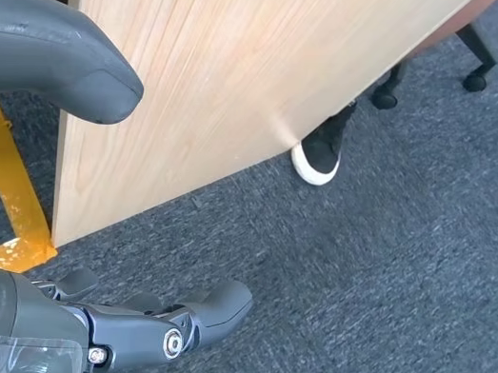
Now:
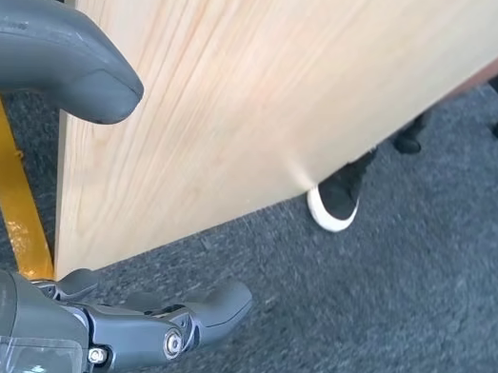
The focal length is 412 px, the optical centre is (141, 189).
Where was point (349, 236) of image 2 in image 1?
[333, 189]
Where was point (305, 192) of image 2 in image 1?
[289, 149]
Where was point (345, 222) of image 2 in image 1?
[328, 175]
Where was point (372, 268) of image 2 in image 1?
[355, 218]
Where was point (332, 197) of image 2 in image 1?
[315, 151]
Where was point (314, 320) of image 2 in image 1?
[303, 269]
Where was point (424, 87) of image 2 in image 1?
[401, 31]
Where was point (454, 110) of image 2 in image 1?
[427, 65]
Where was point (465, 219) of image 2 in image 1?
[439, 168]
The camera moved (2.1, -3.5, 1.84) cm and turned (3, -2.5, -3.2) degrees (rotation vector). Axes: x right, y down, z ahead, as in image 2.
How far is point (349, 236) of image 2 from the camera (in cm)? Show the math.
Same point in image 1: (333, 189)
Lens distortion: small
Without the rotation = (333, 189) rotated by (-3, 2.5, 3.2) degrees = (355, 222)
Shift in y = 222 - 236 = -14 px
Pixels from centre = 222 - 189 = 33 px
Depth = (focal length × move down - pixels from centre × move ahead) / shift = (412 × (-3.5) - 33 × 1.84) / (-14) = (-1442 - 60.72) / (-14) = -1502.72 / (-14) = 107.3 cm
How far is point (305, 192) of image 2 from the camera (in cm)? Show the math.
Same point in image 1: (289, 149)
Lens distortion: small
Without the rotation = (289, 149) rotated by (-3, 2.5, 3.2) degrees = (311, 179)
Shift in y = 179 - 192 = -13 px
Pixels from centre = 179 - 189 = -10 px
Depth = (focal length × move down - pixels from centre × move ahead) / shift = (412 × (-3.5) - (-10) × 1.84) / (-13) = (-1442 - (-18.4)) / (-13) = -1423.6 / (-13) = 109.5 cm
